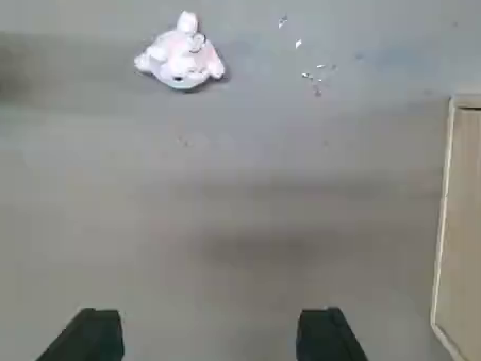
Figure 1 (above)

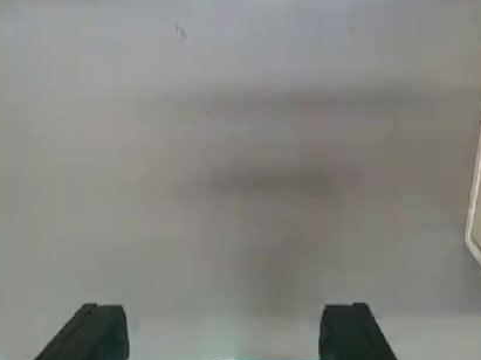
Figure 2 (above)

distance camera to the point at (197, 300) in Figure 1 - 61.1 cm
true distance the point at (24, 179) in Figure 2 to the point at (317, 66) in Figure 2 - 40.2 cm
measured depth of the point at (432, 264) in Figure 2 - 61.0 cm
